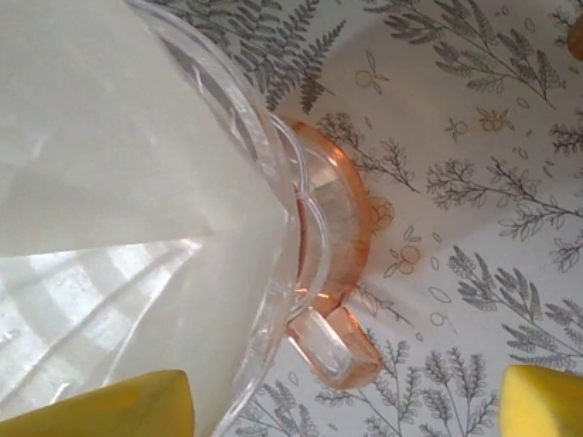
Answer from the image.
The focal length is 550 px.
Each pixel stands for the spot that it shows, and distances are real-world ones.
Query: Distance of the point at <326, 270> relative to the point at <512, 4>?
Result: 15.4 cm
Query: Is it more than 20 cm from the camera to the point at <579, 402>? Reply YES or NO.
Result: NO
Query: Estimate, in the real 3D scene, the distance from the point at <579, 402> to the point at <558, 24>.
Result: 21.9 cm
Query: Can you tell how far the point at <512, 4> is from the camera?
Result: 24.6 cm
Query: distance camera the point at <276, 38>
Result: 27.4 cm
